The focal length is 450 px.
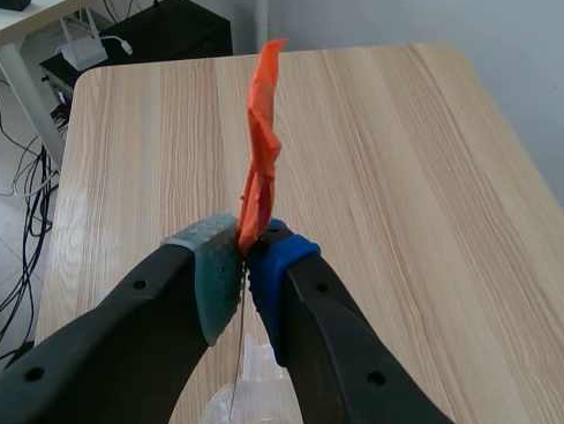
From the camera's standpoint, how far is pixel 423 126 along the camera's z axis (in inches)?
24.52

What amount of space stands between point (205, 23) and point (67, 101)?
41.3 centimetres

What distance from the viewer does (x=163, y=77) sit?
0.676 metres

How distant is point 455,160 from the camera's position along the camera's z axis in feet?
1.926

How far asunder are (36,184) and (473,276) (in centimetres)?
149.1

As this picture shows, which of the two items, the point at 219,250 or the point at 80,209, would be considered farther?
the point at 80,209

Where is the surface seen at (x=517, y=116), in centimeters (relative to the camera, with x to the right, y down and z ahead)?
(54.3, -22.1, 103.3)

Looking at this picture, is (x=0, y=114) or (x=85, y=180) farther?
(x=0, y=114)

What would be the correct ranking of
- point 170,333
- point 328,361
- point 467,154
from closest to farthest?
point 328,361, point 170,333, point 467,154

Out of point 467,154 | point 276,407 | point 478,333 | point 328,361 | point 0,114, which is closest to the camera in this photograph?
point 328,361

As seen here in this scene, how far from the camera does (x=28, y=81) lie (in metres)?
0.849

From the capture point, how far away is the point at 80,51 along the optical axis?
110.5 cm

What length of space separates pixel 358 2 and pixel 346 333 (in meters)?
1.274

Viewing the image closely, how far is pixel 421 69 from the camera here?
0.698m

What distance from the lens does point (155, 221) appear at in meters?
0.523

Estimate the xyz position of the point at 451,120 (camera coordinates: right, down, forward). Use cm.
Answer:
(23.8, -12.8, 63.2)

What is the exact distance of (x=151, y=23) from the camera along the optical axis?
1223 mm

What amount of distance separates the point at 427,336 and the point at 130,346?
0.417 m

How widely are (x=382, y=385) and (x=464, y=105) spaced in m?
0.662

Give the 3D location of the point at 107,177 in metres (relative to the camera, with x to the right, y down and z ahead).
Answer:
(-0.215, -0.043, 0.561)

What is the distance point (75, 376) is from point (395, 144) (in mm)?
579

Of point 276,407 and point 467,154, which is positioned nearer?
point 276,407

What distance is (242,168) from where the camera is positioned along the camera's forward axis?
57.2 centimetres
